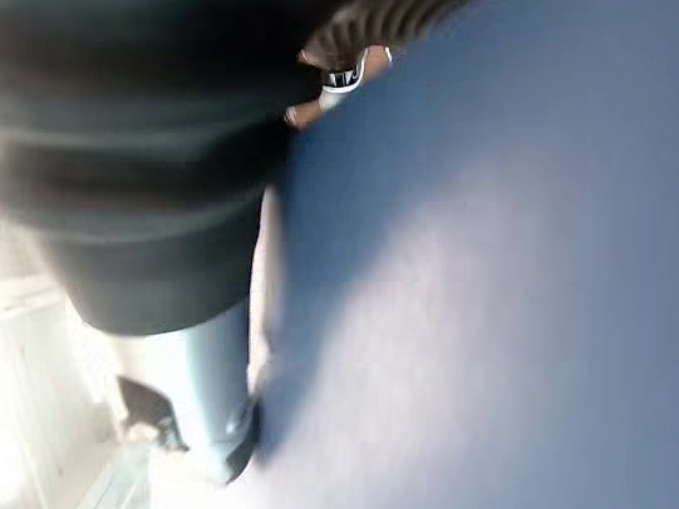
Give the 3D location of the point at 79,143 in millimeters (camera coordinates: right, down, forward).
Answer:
(-35, -15, 53)

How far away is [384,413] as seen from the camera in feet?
0.230

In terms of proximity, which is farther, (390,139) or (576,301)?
(390,139)

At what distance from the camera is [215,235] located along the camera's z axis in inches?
2.65

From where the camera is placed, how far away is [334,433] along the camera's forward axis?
8.0 cm

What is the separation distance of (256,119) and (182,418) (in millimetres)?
62

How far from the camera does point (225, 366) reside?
0.267 feet

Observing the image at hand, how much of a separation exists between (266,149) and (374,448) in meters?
0.057

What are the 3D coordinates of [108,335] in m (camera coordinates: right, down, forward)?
(-0.044, 0.015, 0.073)

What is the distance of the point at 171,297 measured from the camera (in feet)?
0.229

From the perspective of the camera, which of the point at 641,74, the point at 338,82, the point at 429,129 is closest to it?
the point at 641,74

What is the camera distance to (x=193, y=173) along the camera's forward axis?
60mm

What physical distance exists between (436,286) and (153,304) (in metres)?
0.049

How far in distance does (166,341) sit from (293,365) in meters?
0.030

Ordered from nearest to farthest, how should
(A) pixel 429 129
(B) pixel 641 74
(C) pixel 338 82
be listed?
(B) pixel 641 74 → (A) pixel 429 129 → (C) pixel 338 82

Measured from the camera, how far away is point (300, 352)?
0.091 meters

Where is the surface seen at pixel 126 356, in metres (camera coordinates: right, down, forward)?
(-0.042, 0.020, 0.075)

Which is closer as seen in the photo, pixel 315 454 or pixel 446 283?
pixel 446 283

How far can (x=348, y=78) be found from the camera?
0.442 feet

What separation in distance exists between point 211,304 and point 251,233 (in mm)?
16

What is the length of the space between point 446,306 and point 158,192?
47 millimetres

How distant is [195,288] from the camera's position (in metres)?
0.071

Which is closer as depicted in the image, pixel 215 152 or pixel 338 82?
pixel 215 152
